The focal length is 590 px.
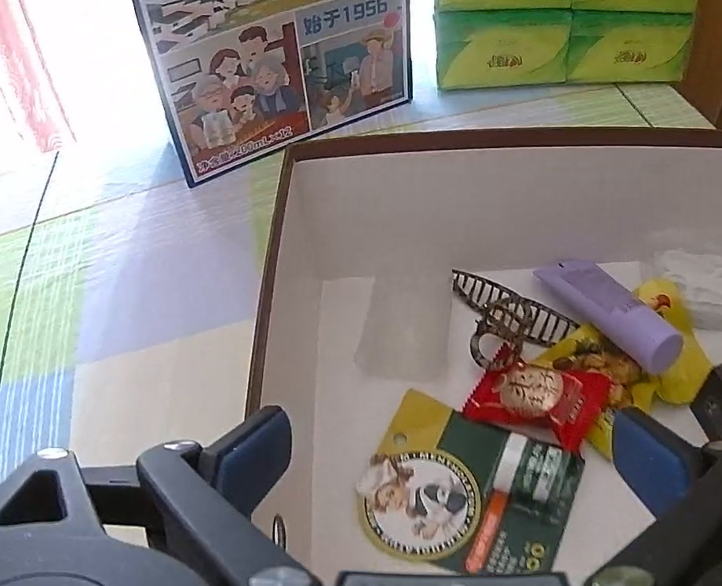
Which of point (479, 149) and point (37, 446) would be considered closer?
point (479, 149)

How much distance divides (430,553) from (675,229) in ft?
0.863

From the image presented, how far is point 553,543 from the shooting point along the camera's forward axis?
10.79 inches

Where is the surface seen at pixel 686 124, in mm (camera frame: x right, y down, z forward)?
(308, -163, 482)

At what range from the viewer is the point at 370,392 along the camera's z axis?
0.345 metres

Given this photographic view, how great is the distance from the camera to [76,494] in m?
0.082

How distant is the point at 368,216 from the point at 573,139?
131mm

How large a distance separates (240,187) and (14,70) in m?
1.124

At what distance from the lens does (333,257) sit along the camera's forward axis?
384mm

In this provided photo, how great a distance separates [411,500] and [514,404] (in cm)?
7.7

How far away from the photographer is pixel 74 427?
352 mm

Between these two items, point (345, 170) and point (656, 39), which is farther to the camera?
point (656, 39)

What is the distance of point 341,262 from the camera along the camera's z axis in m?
0.388

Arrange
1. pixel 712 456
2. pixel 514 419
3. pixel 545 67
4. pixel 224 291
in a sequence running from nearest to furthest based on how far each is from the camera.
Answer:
pixel 712 456
pixel 514 419
pixel 224 291
pixel 545 67

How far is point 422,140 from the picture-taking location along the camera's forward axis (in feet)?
1.034

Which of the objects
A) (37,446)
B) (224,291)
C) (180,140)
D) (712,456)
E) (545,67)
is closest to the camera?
(712,456)

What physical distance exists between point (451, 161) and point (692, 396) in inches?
7.89

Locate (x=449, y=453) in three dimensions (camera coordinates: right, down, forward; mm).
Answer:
(47, 89, 313)

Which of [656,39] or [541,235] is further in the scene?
[656,39]

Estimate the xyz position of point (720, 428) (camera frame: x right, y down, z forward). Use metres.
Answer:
(0.201, 0.080, 0.281)

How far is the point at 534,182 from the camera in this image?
331 millimetres

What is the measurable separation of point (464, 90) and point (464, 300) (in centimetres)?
26.0

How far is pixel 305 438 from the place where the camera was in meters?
0.309
